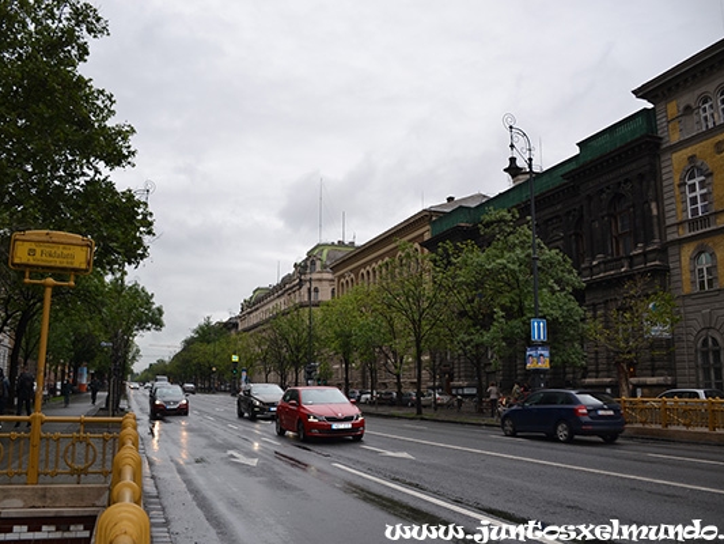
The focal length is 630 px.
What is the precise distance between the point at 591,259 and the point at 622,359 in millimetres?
10090

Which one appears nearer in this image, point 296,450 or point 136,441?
point 136,441

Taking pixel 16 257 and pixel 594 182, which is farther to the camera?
pixel 594 182

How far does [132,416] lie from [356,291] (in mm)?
40513

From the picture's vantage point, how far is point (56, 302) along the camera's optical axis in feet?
76.0

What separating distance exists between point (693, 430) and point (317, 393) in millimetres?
11235

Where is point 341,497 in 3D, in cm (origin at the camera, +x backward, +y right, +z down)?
(-920, -30, 330)

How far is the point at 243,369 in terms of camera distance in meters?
78.5

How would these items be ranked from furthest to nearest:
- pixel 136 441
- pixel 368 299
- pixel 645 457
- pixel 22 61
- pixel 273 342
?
pixel 273 342 > pixel 368 299 > pixel 22 61 > pixel 645 457 > pixel 136 441

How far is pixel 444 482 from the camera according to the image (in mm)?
10388

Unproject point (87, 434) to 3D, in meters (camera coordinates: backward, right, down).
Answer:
(-9.23, -4.07, 2.41)

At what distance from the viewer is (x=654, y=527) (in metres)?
7.12

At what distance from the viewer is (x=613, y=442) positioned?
18.2 m

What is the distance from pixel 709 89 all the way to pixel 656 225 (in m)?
6.87

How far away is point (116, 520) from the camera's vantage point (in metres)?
2.80

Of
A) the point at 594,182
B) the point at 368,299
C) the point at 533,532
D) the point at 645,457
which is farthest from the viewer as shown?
the point at 368,299

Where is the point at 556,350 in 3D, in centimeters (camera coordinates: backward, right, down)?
(-3043, 938, 377)

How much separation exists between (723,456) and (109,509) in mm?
15426

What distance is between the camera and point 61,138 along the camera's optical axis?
16.7 meters

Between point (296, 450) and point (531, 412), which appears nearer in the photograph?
point (296, 450)

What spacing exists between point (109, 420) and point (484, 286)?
2549cm

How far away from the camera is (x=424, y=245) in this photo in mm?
53863

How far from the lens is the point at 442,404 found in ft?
146
